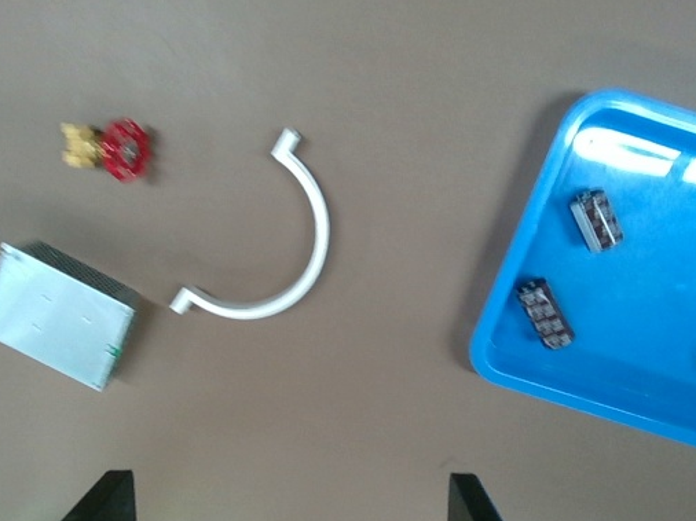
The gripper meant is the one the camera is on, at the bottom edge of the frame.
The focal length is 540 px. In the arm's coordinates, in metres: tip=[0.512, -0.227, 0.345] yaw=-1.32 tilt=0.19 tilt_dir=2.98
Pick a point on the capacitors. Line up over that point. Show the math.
Capacitors: at (542, 312)
Spot straight below the gripper: (342, 268)
Error right in the picture: about 0.176 m
Error up in the picture: about -0.034 m
Picture right, in the arm's axes = (cos(yaw), sin(yaw)) = (cos(-1.32), sin(-1.32)) = (0.248, -0.969)
Picture up, in the arm's axes = (-sin(yaw), cos(yaw)) = (0.969, 0.248)
Move = error right * picture right + error up * picture up = 0.176 * (0.248, -0.969) + (-0.034) * (0.969, 0.248) = (0.011, -0.179) m
New position = tip + move = (0.512, -0.227) + (0.011, -0.179) = (0.523, -0.406) m
Length of the move = sqrt(0.011^2 + (-0.179)^2) = 0.179 m
Lined up already (within 0.02 m)? 0.179 >= 0.02, so no
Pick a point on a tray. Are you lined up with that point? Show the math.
Tray: at (528, 364)
Spot straight below the gripper: (342, 268)
Error right in the picture: about 0.175 m
Error up in the picture: about -0.092 m
Picture right, in the arm's axes = (cos(yaw), sin(yaw)) = (cos(-1.32), sin(-1.32)) = (0.248, -0.969)
Picture up, in the arm's axes = (-sin(yaw), cos(yaw)) = (0.969, 0.248)
Move = error right * picture right + error up * picture up = 0.175 * (0.248, -0.969) + (-0.092) * (0.969, 0.248) = (-0.046, -0.192) m
New position = tip + move = (0.512, -0.227) + (-0.046, -0.192) = (0.466, -0.419) m
Length of the move = sqrt((-0.046)^2 + (-0.192)^2) = 0.197 m
Lined up (within 0.02 m)? 0.197 >= 0.02, so no
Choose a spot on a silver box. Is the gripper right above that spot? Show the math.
Silver box: at (57, 315)
Spot straight below the gripper: (342, 268)
Error right in the picture: about -0.266 m
Error up in the picture: about -0.035 m
Picture right, in the arm's axes = (cos(yaw), sin(yaw)) = (cos(-1.32), sin(-1.32)) = (0.248, -0.969)
Picture up, in the arm's axes = (-sin(yaw), cos(yaw)) = (0.969, 0.248)
Move = error right * picture right + error up * picture up = -0.266 * (0.248, -0.969) + (-0.035) * (0.969, 0.248) = (-0.100, 0.249) m
New position = tip + move = (0.512, -0.227) + (-0.100, 0.249) = (0.412, 0.022) m
Length of the move = sqrt((-0.100)^2 + 0.249^2) = 0.268 m
Lined up (within 0.02 m)? 0.268 >= 0.02, so no
